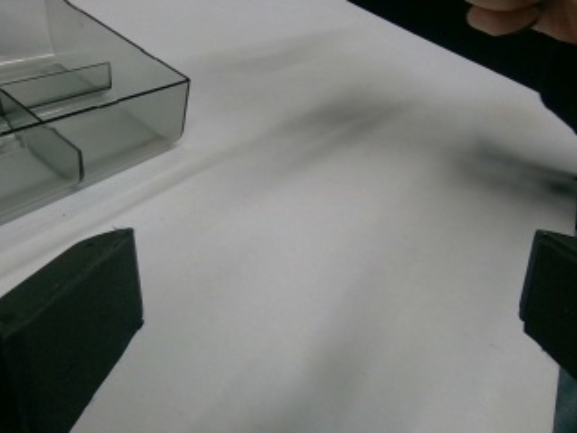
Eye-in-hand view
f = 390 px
How much further away from here is the point at (430, 190) than the point at (390, 408)? Report lengths in centimeters. Round it. Just the number.
=> 12
distance the point at (496, 249) and the point at (473, 183)
Report lengths in centimeters. Round it. Just the number.
=> 7
How far is it from the point at (471, 325) over to the point at (47, 211)? Report lengths in centimeters. Round it. Just the number.
=> 21
What distance separates the point at (67, 226) from the camera? Report lengths in centimeters. Round it. Just the number.
=> 17
Where along the depth axis is the point at (473, 183), counting from the camera? Report lengths in centimeters. Round it. Just the number.
=> 29
closer to camera: the point at (47, 211) or the point at (496, 249)?
=> point at (47, 211)
the depth at the point at (471, 325)? Report lengths in centimeters. Round it. Just the number.
=> 19
